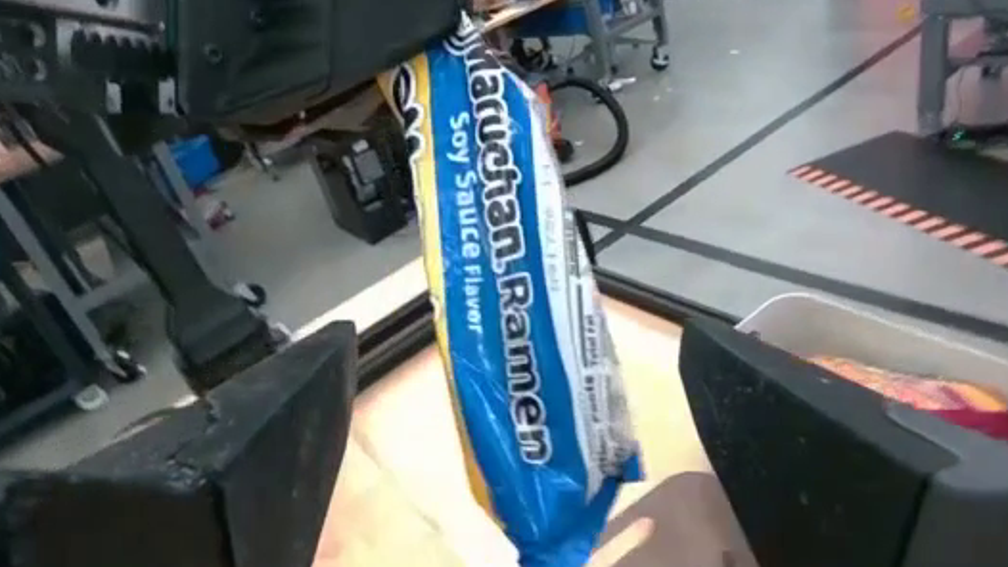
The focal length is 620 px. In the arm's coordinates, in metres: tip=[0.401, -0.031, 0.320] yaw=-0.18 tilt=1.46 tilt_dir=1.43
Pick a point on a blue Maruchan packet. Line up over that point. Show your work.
Blue Maruchan packet: pixel (506, 301)
Where the gripper would land: (575, 504)
Error right in the image ≈ -0.003 m
Error up in the image ≈ 0.027 m
Image right, in the arm's axes = (cos(yaw), sin(yaw)) = (cos(-0.18), sin(-0.18)) = (0.984, -0.179)
Image up, in the arm's axes = (-sin(yaw), cos(yaw)) = (0.179, 0.984)
Move = error right × image right + error up × image up = -0.003 × (0.984, -0.179) + 0.027 × (0.179, 0.984) = (0.002, 0.027) m
Target = tip + move = (0.401, -0.031) + (0.002, 0.027) = (0.403, -0.004) m
Distance to move = √(0.002² + 0.027²) = 0.027 m
Already lined up (within 0.02 m)? 0.027 ≥ 0.02, so no
